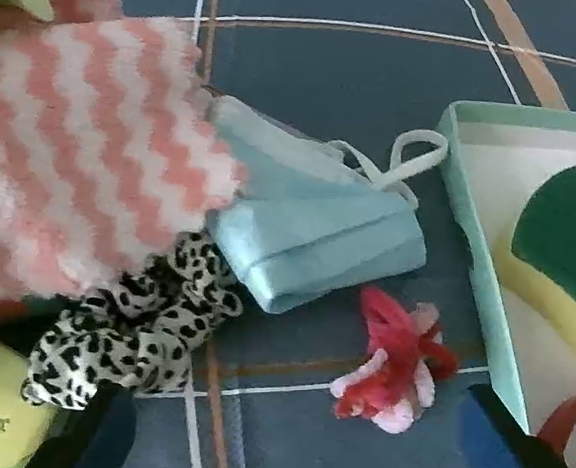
am i right that the point at [409, 223] is further from camera than the point at [197, 195]
Write 1 for yes and 0 for no.
1
am i right that the point at [183, 365] is further from camera than the point at [552, 282]
Write 1 for yes and 0 for no.
0
am i right that the point at [162, 284] is further from camera than the point at [47, 9]
Write 1 for yes and 0 for no.
1
What's the 3D distance the point at [197, 195] to the point at [162, 284]?
Approximately 4.0 cm.
Depth reading at the point at [225, 220]?
Depth: 13.7 cm.
